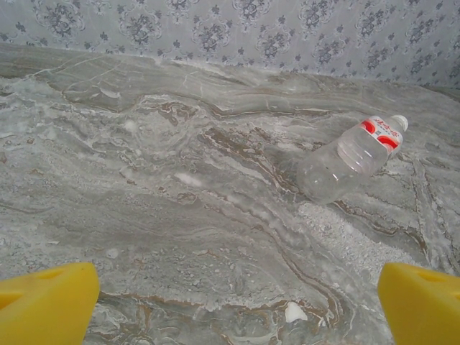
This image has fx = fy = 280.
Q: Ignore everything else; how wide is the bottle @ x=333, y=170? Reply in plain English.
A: From the image, the width of the bottle @ x=333, y=170 is estimated at 6.1 centimetres.
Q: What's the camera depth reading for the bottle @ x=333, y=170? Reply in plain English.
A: From the lens, the bottle @ x=333, y=170 is about 30.5 centimetres away.
